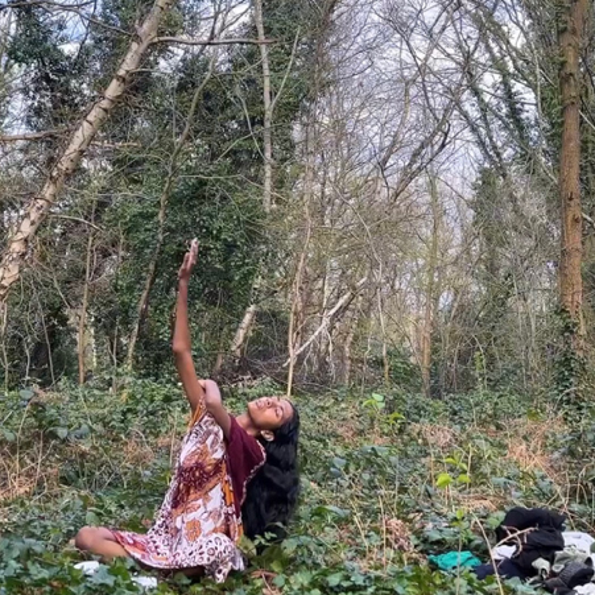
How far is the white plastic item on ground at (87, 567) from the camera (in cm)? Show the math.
Opposite edges: (73, 567), (100, 567)
Physical span ~ 12.3 cm
Span in the image = 100 - 73 = 27 px
Focal length ~ 780 px
Distance from the camera = focal length * physical span / span in the image = 780 * 12.3 / 27 = 355.3 cm
